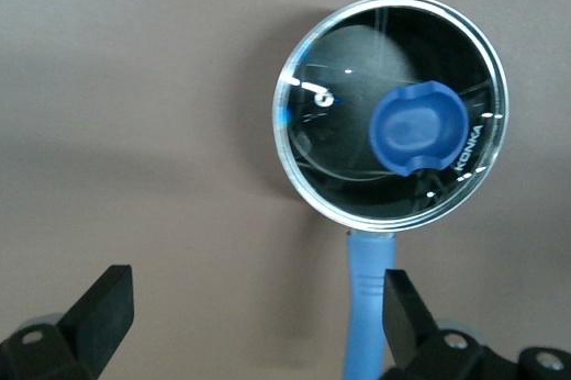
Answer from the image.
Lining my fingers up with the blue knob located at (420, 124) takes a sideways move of 9cm to the right.
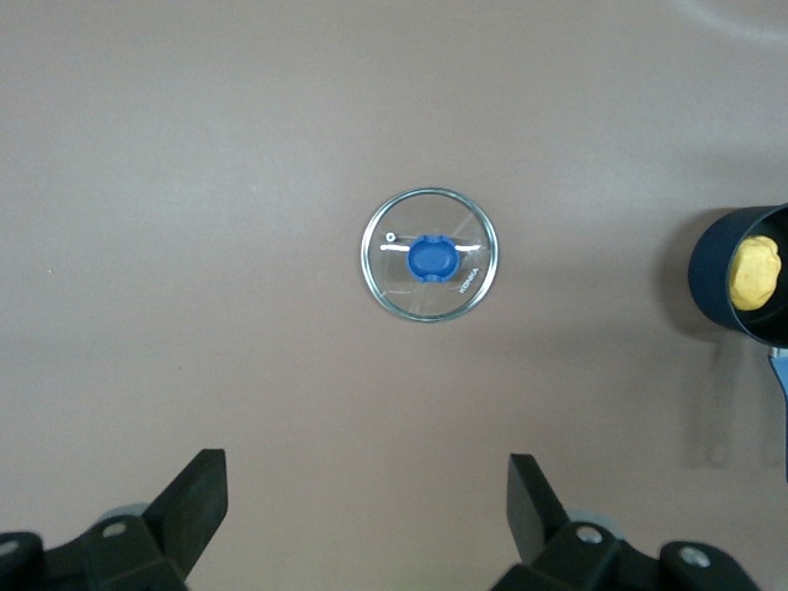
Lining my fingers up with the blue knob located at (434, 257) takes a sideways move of 5cm to the right.
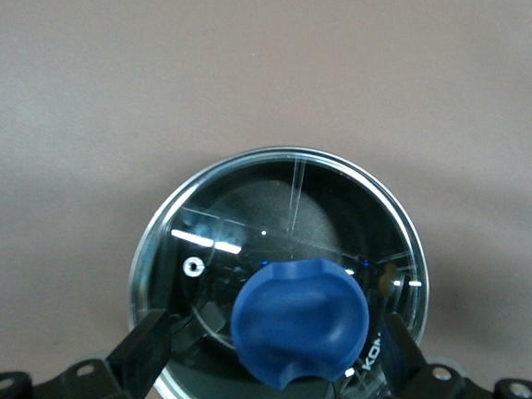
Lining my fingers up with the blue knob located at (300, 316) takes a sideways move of 1cm to the right.
